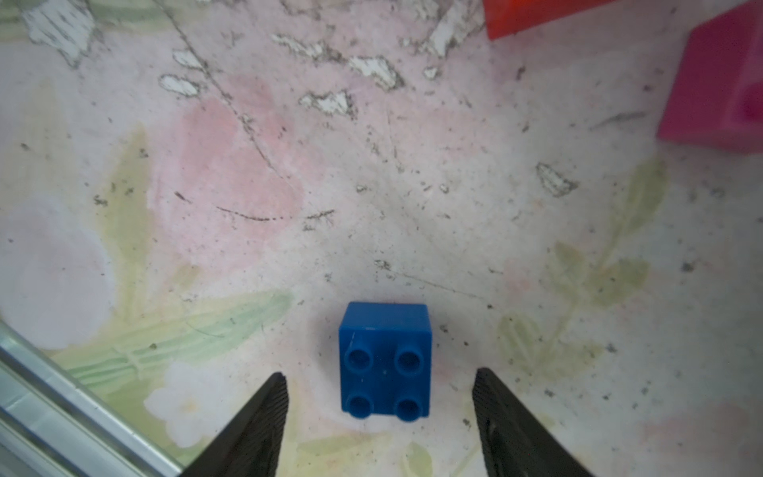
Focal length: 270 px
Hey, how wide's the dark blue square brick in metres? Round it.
I'd put it at 0.03 m.
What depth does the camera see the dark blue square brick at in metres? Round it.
Estimated at 0.09 m.
